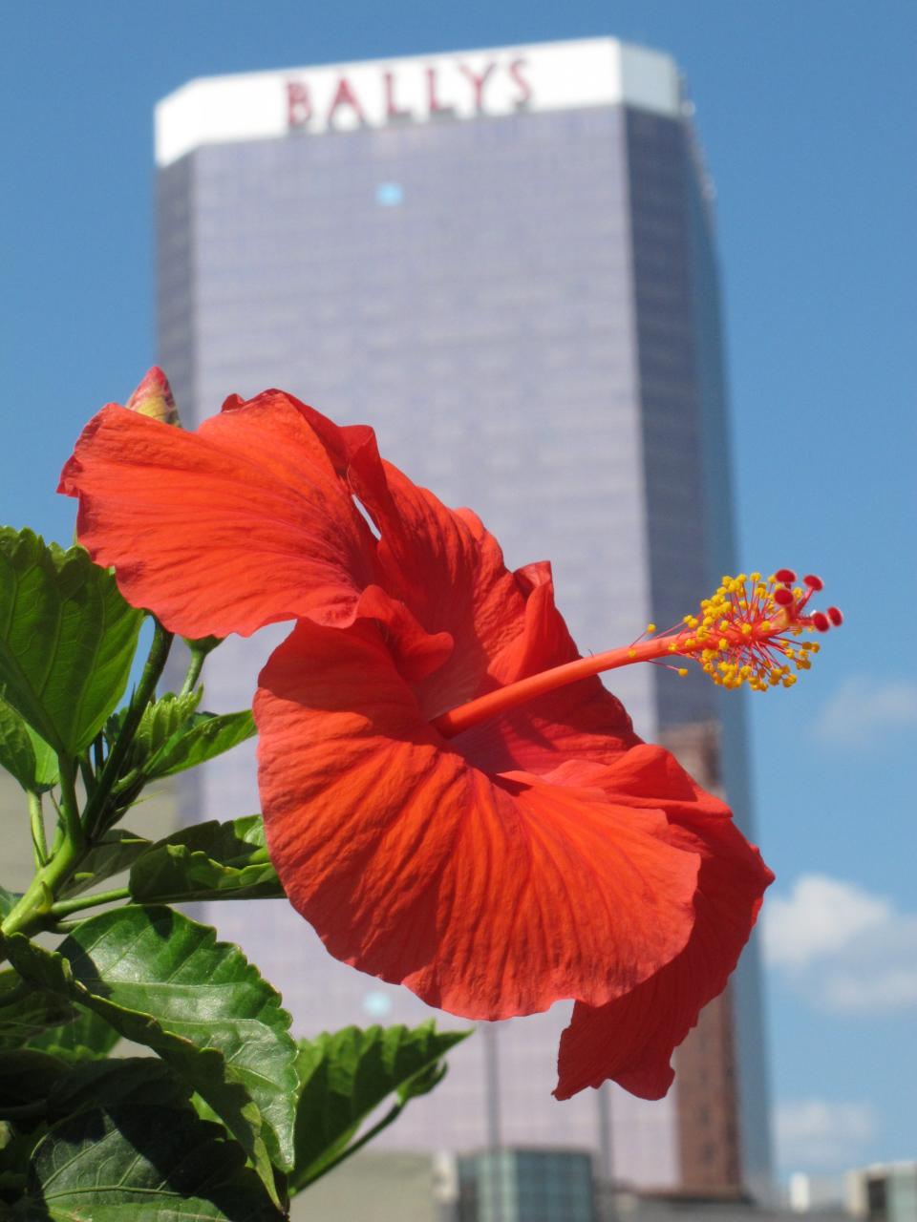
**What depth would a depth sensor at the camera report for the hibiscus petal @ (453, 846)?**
The hibiscus petal @ (453, 846) has a depth from the camera of 44.7 cm.

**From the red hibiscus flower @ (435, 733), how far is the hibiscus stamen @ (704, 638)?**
A string stretched from the red hibiscus flower @ (435, 733) to the hibiscus stamen @ (704, 638) would measure 5.0 cm.

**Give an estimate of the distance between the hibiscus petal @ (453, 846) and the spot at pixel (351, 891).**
The distance of the hibiscus petal @ (453, 846) from the spot at pixel (351, 891) is about 1.9 cm.

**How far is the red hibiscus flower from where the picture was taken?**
The depth of the red hibiscus flower is 44.8 cm.

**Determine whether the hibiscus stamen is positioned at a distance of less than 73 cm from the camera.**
yep

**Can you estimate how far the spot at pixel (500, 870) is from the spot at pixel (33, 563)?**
Measured point to point, the spot at pixel (33, 563) and the spot at pixel (500, 870) are 9.7 cm apart.

